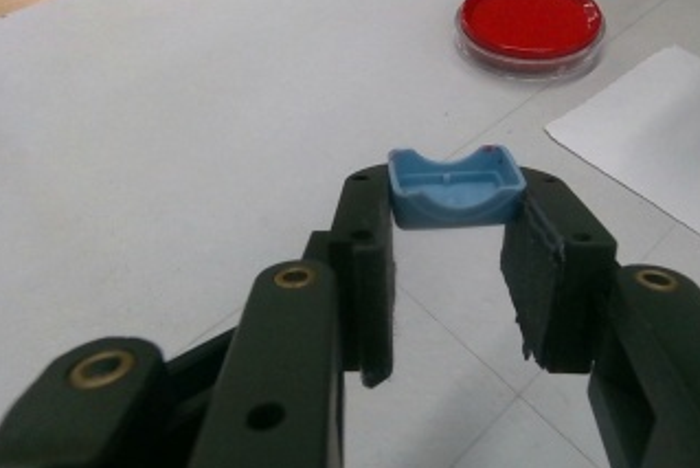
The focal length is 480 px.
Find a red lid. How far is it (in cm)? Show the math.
Location: (534, 25)
Endpoints: (461, 24), (602, 24)
Size in pixels = 602 - 461 = 141 px
Real size: about 7.4 cm
Depth = focal length * real size / size in pixels = 480 * 7.4 / 141 = 25.2 cm
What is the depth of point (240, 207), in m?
0.20
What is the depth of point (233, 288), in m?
0.18
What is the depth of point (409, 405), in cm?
15.3
